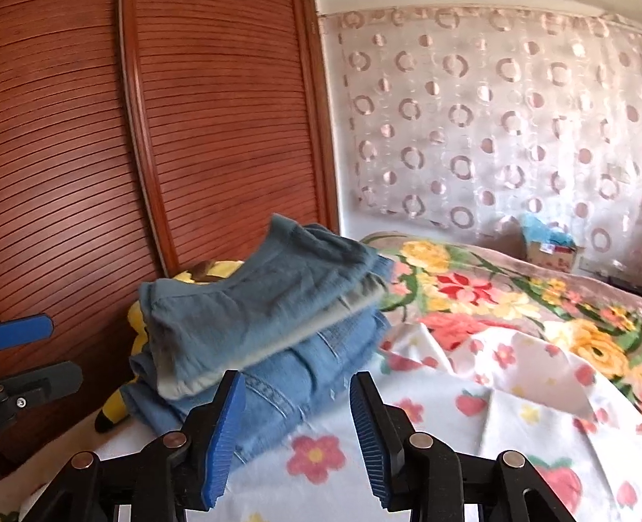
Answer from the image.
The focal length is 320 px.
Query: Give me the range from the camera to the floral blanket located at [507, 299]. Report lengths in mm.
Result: The depth is 918 millimeters.
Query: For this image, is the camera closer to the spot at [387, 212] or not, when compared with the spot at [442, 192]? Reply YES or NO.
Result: NO.
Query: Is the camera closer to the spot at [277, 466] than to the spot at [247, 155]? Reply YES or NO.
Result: YES.
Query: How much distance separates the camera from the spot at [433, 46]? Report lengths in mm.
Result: The spot at [433, 46] sits about 1562 millimeters away.
